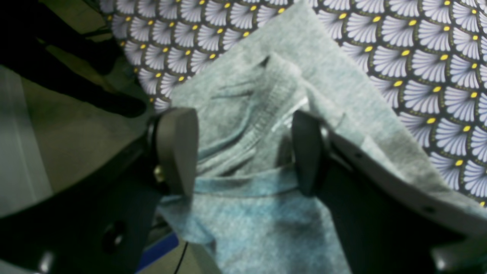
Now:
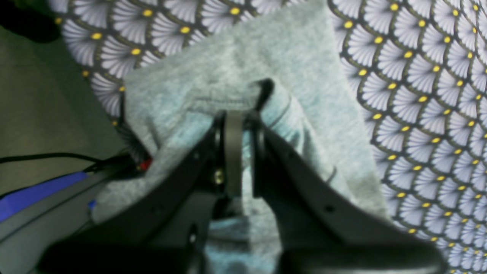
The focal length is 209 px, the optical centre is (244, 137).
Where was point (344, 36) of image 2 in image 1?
[341, 25]
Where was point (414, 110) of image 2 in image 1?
[439, 69]
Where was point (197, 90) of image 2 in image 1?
[218, 85]
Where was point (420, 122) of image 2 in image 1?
[452, 80]
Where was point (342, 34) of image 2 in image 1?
[339, 24]
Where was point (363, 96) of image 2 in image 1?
[376, 69]
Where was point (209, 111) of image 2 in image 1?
[225, 95]
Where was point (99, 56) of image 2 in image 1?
[159, 87]
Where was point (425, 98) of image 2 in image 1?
[446, 56]
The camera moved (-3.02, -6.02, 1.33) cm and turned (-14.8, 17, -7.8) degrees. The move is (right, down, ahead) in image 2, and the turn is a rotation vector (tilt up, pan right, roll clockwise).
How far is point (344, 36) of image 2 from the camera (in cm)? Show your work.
Same point in image 1: (341, 25)
Lens distortion: small
With the camera's turn undone = (341, 25) rotated by (14.8, -17, 7.8) degrees = (302, -27)
Shift in y = -27 − 36 = -63 px
Pixels from centre = -27 − 137 = -164 px
Depth = (focal length × move down − pixels from centre × move ahead) / shift = (209 × (-6.02) − (-164) × 1.33) / (-63) = (-1258.18 − (-218.12)) / (-63) = -1040.06 / (-63) = 16.5 cm
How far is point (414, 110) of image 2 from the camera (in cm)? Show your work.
Same point in image 1: (439, 69)
Lens distortion: small
With the camera's turn undone = (439, 69) rotated by (14.8, -17, 7.8) degrees = (367, 46)
Shift in y = 46 − 110 = -64 px
Pixels from centre = 46 − 137 = -91 px
Depth = (focal length × move down − pixels from centre × move ahead) / shift = (209 × (-6.02) − (-91) × 1.33) / (-64) = (-1258.18 − (-121.03)) / (-64) = -1137.15 / (-64) = 17.8 cm
